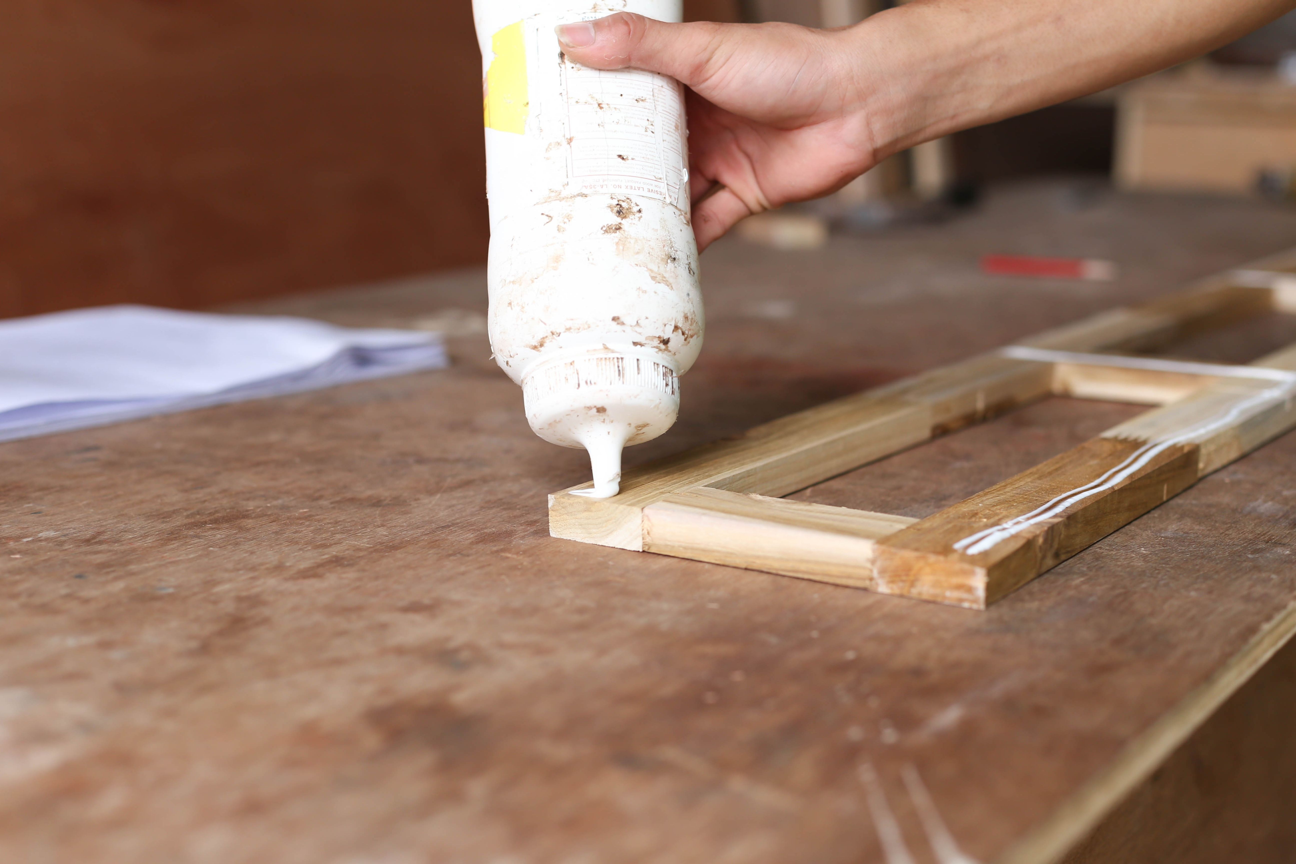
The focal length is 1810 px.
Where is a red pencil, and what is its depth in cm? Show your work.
Position in the image: (1049, 267)
Opposite edges: (981, 263), (1115, 271)
Apparent span = sqrt((1115 - 981)^2 + (271 - 263)^2) = 134 px
True span ≈ 13.0 cm
Distance = focal length * true span / apparent span = 1810 * 13.0 / 134 = 175.6 cm
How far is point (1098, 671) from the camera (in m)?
0.769
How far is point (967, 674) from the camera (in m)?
0.767
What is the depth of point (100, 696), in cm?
75.7
